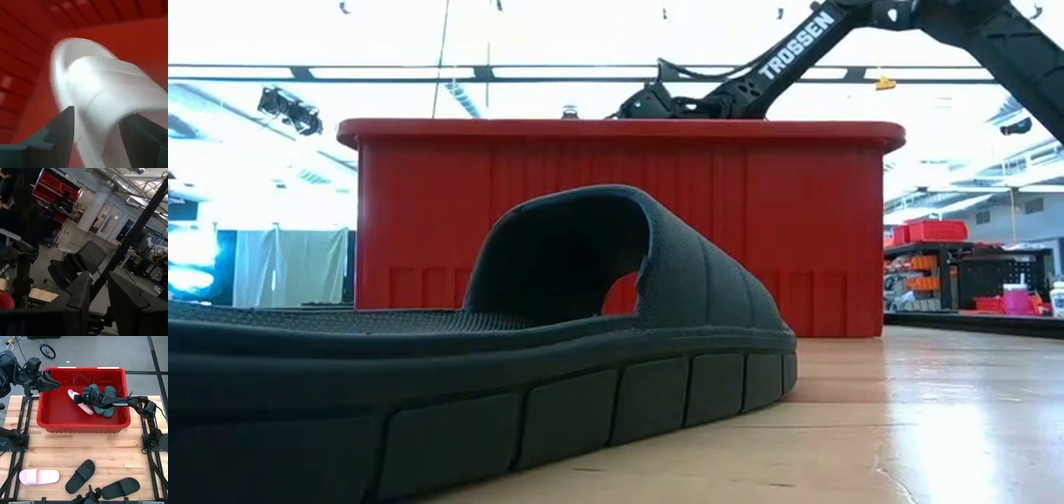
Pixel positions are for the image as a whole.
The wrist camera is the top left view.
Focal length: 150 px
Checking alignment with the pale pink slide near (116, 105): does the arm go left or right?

Right.

